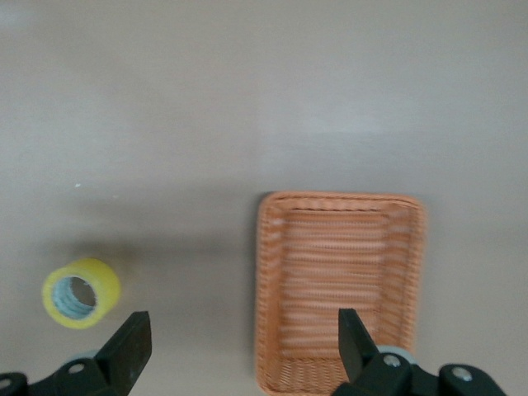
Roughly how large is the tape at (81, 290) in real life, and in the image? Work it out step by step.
Actual span: about 10.6 cm
Edges: (67, 265), (96, 322)
Span in pixels = sqrt((96 - 67)^2 + (322 - 265)^2) = 64 px
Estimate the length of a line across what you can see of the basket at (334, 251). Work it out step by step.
Actual span: about 24.6 cm
Edges: (257, 292), (417, 296)
Span in pixels = sqrt((417 - 257)^2 + (296 - 292)^2) = 160 px
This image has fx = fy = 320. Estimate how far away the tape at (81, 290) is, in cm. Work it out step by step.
Distance = focal length * actual span / span in pixels = 320 * 10.6 / 64 = 53.0 cm
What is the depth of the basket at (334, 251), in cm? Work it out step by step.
Distance = focal length * actual span / span in pixels = 320 * 24.6 / 160 = 49.2 cm
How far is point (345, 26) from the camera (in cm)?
49.4
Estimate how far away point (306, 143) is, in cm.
52.2
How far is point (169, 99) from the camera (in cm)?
52.1
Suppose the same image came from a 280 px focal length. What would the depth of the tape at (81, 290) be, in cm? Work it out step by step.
Distance = focal length * actual span / span in pixels = 280 * 10.6 / 64 = 46.4 cm
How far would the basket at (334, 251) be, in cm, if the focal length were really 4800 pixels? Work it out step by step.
Distance = focal length * actual span / span in pixels = 4800 * 24.6 / 160 = 738.0 cm
